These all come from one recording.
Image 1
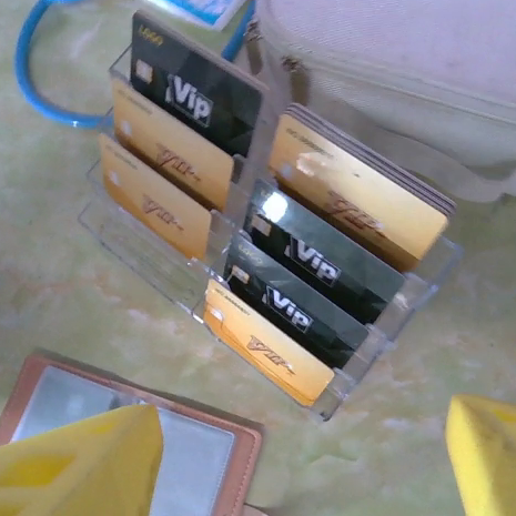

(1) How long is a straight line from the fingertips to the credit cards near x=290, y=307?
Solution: The credit cards near x=290, y=307 is 137 millimetres away.
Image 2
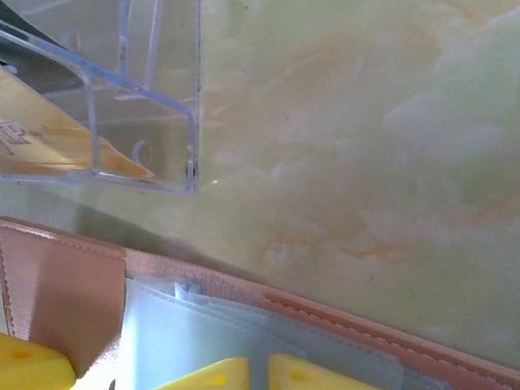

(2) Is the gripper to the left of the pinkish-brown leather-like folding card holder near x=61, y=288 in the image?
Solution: no
